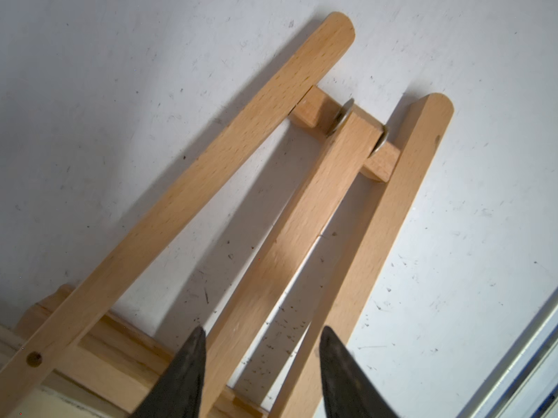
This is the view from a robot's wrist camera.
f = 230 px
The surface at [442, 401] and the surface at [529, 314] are 8.4 cm apart.
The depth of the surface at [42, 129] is 13.3 cm.
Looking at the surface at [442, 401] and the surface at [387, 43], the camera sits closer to the surface at [387, 43].
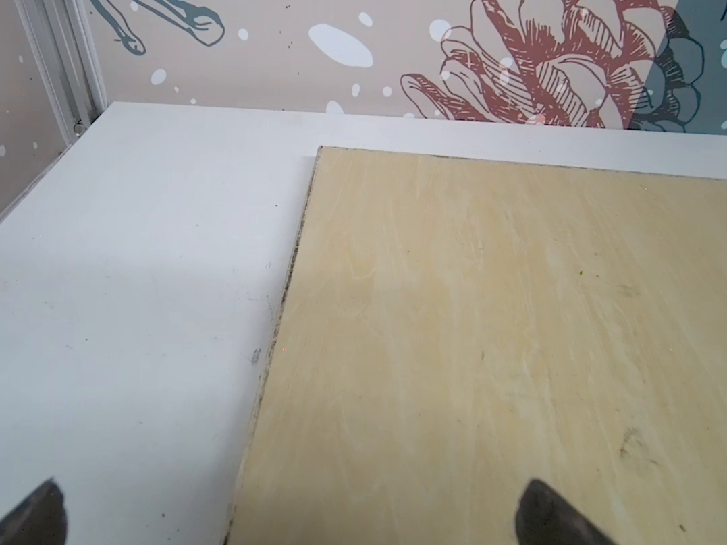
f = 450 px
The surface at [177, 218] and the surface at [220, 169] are 6.3 cm apart.
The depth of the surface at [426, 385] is 20.8 cm.
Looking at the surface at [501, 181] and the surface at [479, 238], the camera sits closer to the surface at [479, 238].
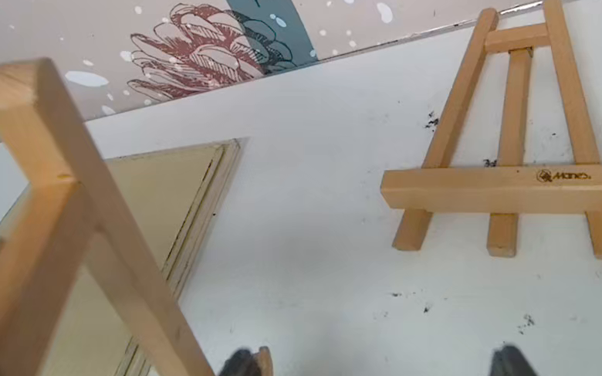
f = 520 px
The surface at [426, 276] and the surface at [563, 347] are 11.2 cm apart.
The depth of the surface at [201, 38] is 73.6 cm.
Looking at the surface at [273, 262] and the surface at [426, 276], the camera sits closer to the surface at [426, 276].
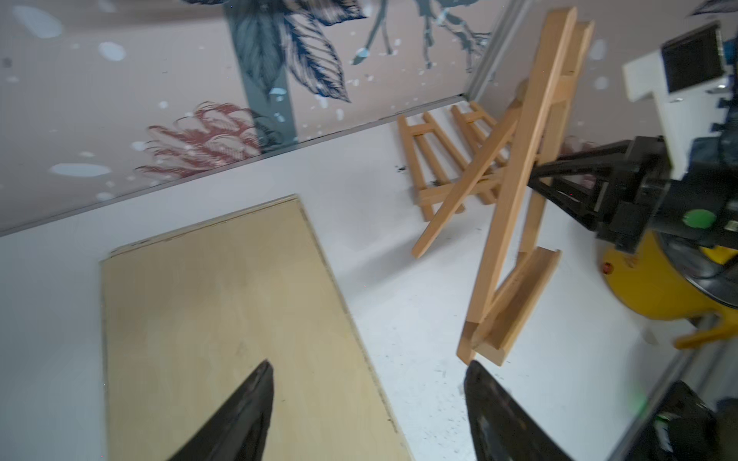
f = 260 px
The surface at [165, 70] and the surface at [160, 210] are 21.4 cm apart.
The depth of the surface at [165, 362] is 33.2 cm.
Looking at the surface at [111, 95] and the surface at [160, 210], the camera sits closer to the surface at [111, 95].
